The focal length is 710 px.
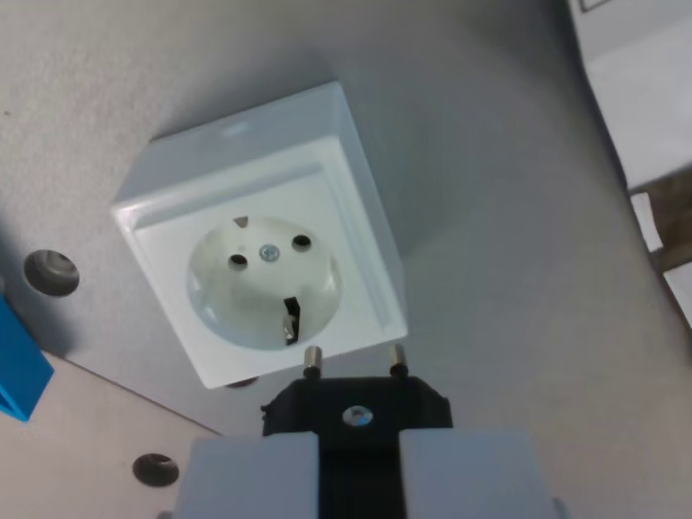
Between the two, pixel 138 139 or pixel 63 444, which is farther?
pixel 63 444

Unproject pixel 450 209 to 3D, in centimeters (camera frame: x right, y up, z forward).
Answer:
(3.3, 1.6, 22.7)

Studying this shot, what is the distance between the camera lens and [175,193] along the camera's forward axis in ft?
0.575

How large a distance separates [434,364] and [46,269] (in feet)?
0.445

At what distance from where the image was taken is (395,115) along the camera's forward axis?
21.3 centimetres

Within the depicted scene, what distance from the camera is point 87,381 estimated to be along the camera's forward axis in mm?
260

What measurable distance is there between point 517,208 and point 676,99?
0.053 meters

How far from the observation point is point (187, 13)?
200 millimetres

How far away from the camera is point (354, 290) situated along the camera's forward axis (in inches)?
7.23

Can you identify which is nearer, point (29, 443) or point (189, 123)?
point (189, 123)

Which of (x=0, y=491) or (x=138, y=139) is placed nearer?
(x=138, y=139)

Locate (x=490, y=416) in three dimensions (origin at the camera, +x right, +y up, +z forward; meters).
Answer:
(0.053, -0.058, 0.267)

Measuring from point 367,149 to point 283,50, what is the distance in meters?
0.037

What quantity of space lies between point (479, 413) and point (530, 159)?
0.099 m

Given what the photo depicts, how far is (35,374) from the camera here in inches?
9.43

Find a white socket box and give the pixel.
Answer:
(263, 277)

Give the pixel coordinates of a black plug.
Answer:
(358,412)

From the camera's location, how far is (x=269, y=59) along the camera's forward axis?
8.10 inches

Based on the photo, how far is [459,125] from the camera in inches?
8.44
